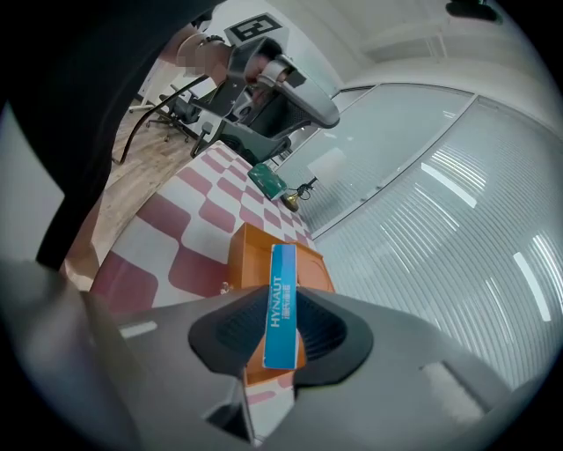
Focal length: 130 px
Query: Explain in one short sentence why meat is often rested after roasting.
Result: Resting lets the juices redistribute so the meat stays moist when cut.
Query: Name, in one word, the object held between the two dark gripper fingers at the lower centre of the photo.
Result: Box
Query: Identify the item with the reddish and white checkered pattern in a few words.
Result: A checkered tablecloth
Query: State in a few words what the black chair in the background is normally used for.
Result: Sitting on
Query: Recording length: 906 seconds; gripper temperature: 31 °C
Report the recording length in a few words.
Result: 906 seconds
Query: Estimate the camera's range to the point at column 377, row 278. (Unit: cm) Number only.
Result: 41.2
